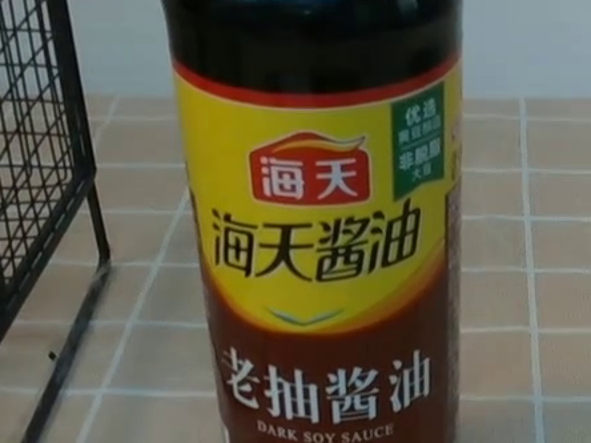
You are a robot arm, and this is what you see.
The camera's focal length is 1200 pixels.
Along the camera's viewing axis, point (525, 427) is 15.5 inches out.
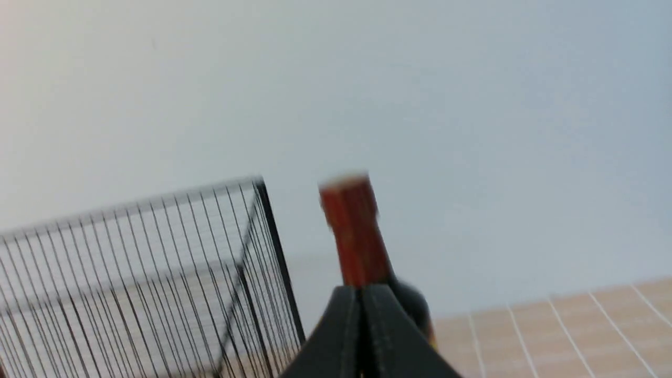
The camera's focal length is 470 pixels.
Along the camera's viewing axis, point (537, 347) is 20.8 inches out.
